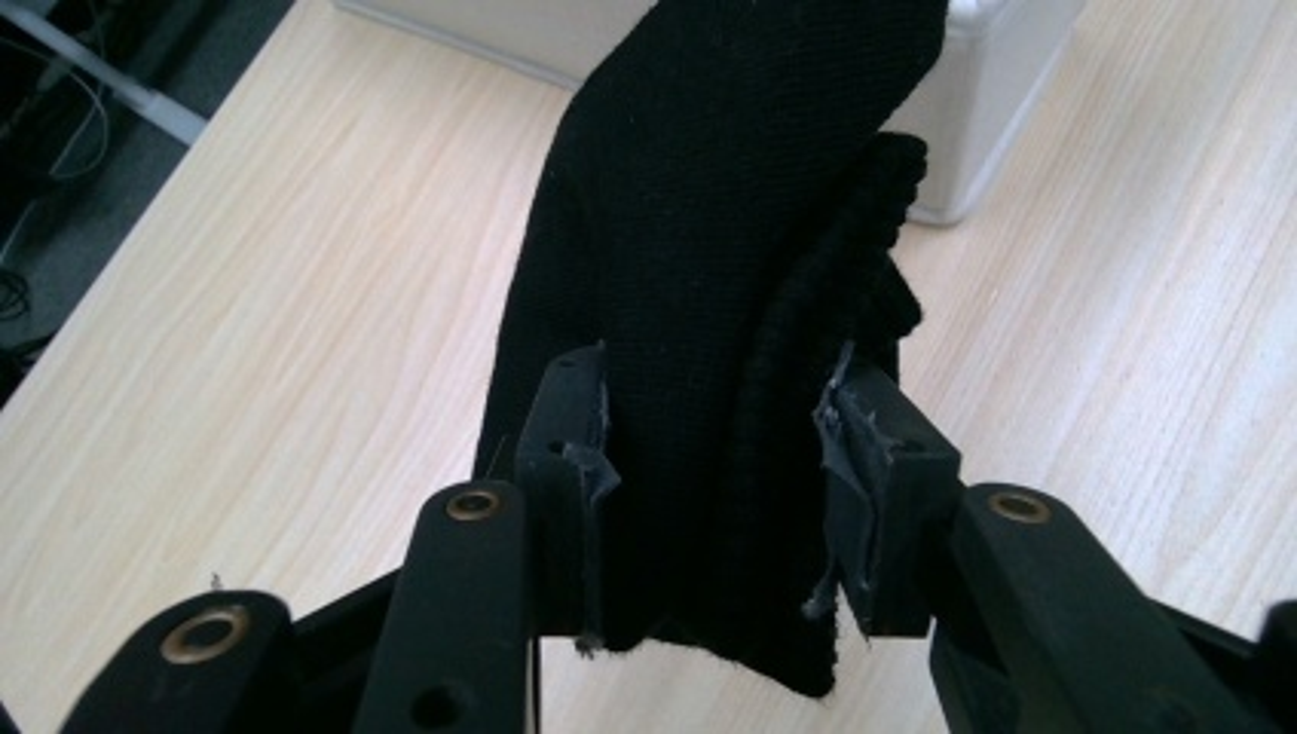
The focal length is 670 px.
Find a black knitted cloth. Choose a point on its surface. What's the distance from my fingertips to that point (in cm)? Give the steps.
Where the fingertips would meet: at (705, 411), depth: about 11.4 cm
Black knitted cloth: at (726, 191), depth: about 8.5 cm
Forward = object depth - fingertip depth = 8.5 - 11.4 = -2.9 cm
Right of the fingertips: about 0.0 cm
Down from the fingertips: about -3.0 cm
Distance = sqrt(forward^2 + right^2 + down^2) = sqrt((-2.9)^2 + 0.0^2 + (-3.0)^2) = 4.2 cm
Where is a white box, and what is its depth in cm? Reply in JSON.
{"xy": [552, 38], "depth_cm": 29.6}
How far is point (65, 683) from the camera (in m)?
0.318
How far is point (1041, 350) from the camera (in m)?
0.229
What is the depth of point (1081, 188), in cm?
24.1
